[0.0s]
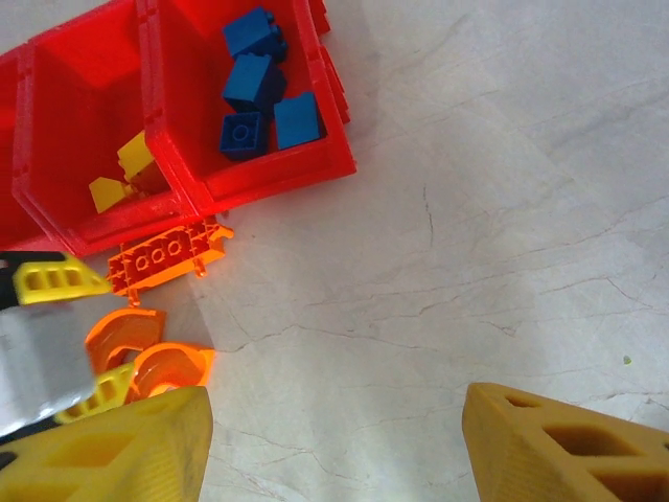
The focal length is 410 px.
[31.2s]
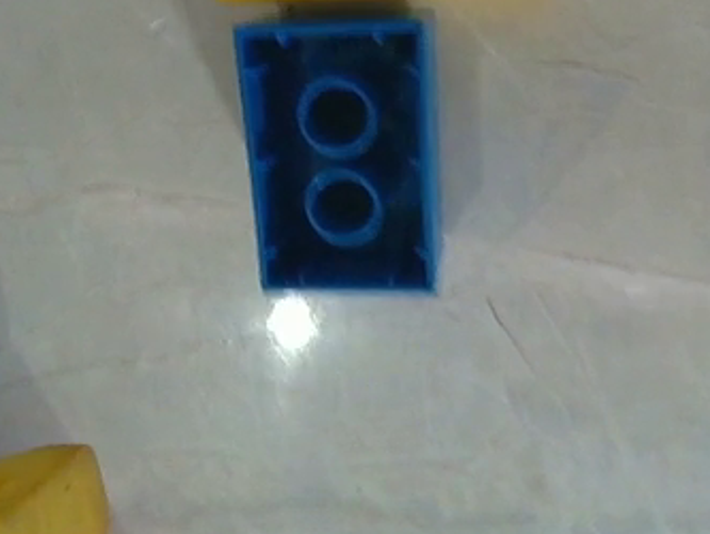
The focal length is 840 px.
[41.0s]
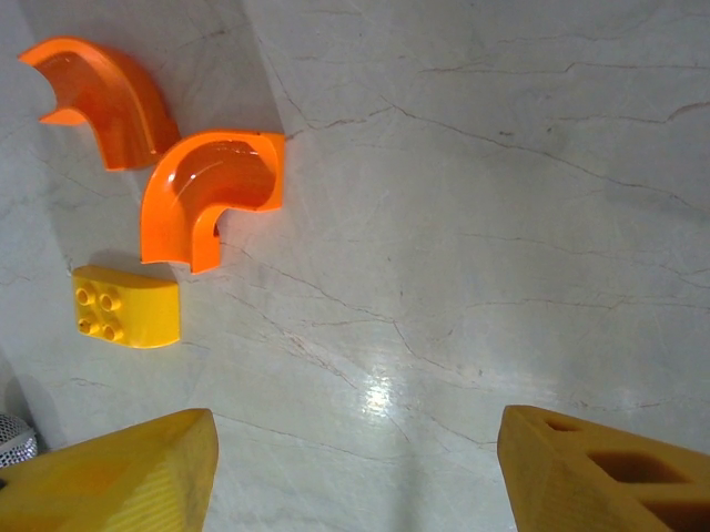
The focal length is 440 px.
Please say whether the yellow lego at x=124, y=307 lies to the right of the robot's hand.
No
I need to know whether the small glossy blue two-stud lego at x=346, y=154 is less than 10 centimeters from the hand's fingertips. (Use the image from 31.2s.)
Yes
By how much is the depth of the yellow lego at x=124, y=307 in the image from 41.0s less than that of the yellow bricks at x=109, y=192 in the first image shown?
12.3 centimeters
